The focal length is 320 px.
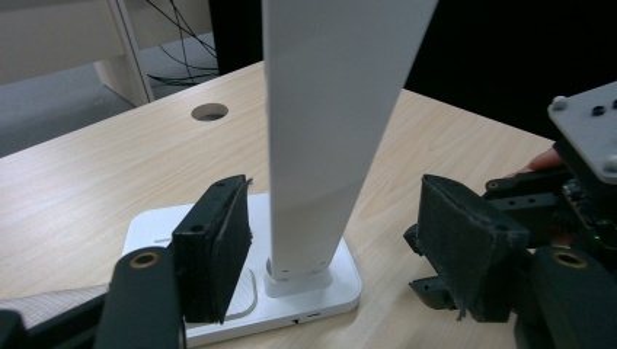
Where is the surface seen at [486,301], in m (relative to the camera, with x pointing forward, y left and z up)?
(0.070, -0.040, -0.028)

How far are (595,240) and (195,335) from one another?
22.2 centimetres

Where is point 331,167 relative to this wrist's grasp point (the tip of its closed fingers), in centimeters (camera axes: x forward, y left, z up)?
(1.5, 0.0, 1.0)

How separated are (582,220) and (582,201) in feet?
0.03

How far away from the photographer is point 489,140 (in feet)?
1.29

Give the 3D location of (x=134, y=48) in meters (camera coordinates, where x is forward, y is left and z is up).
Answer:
(1.450, 0.802, 0.586)

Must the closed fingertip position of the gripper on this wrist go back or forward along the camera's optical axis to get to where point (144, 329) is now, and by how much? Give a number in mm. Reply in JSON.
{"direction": "back", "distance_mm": 64}

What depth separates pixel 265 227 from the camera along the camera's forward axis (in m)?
0.28

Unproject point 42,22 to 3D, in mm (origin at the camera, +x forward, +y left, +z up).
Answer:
(1181, 998, 576)

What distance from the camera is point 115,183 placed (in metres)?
0.32

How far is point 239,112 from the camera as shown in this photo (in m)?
0.43

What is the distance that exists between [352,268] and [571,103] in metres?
0.16

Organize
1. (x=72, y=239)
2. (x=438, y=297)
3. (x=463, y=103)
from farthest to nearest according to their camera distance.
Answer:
(x=463, y=103) → (x=72, y=239) → (x=438, y=297)

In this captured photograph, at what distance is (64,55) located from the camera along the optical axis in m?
1.28

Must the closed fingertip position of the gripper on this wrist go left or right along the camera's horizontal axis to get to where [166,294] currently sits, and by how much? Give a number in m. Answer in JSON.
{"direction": "left", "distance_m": 0.035}

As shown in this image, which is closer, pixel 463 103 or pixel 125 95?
pixel 463 103

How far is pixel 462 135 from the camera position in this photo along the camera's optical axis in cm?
40.0

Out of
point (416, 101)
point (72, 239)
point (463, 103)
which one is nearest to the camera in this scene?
point (72, 239)

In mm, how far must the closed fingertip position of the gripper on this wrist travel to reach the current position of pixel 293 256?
86

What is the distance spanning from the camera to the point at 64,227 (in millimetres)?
277

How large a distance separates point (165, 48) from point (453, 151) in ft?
7.10

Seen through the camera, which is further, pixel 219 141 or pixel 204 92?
pixel 204 92

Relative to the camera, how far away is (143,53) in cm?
202.9

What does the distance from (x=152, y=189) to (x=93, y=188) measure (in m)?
0.06

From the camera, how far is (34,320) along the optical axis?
19.8 centimetres

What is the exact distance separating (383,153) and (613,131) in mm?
248
